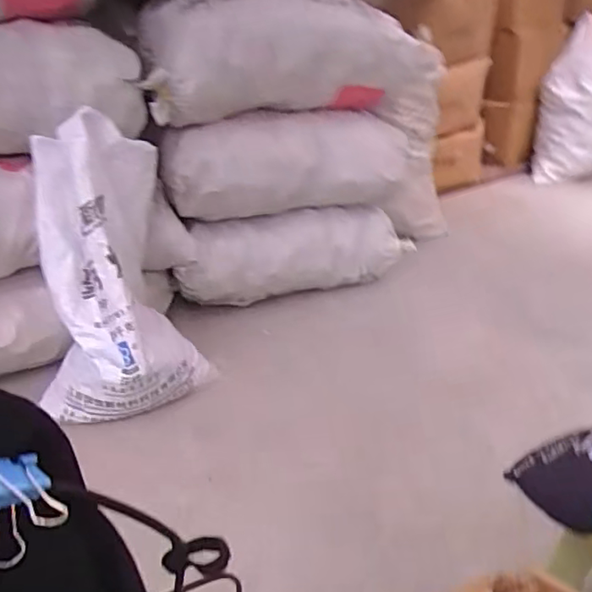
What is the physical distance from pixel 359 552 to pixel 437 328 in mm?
1182

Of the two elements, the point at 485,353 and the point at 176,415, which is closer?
the point at 176,415

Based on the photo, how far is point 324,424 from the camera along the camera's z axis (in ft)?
5.79

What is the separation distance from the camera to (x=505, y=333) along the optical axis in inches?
87.38

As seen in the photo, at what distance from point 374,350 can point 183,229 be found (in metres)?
0.84

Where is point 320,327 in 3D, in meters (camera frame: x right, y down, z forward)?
(0.094, 0.123, 2.298)

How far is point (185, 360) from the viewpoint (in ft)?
5.62

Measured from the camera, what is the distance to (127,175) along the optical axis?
5.181 ft

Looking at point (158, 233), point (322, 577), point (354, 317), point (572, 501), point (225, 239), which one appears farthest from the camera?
point (354, 317)

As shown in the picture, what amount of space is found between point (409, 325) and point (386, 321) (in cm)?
8.9

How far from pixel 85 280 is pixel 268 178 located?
0.68 m

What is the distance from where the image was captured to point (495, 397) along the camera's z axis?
180.7 cm

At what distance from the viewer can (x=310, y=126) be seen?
6.861 feet

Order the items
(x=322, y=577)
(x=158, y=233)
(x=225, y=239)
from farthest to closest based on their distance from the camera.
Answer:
(x=225, y=239), (x=158, y=233), (x=322, y=577)

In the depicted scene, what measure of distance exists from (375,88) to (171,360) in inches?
52.47

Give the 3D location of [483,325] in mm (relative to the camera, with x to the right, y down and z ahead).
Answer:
(714, 111, 2252)

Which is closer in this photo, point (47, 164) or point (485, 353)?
point (47, 164)

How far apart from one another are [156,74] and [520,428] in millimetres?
1532

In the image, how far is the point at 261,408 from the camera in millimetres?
1801

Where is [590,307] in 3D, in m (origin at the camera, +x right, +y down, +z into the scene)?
(1.179, 0.046, 2.364)

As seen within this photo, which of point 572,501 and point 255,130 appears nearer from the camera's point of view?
point 572,501

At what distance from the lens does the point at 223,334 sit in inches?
85.29

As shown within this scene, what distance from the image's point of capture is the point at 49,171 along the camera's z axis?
5.249 ft
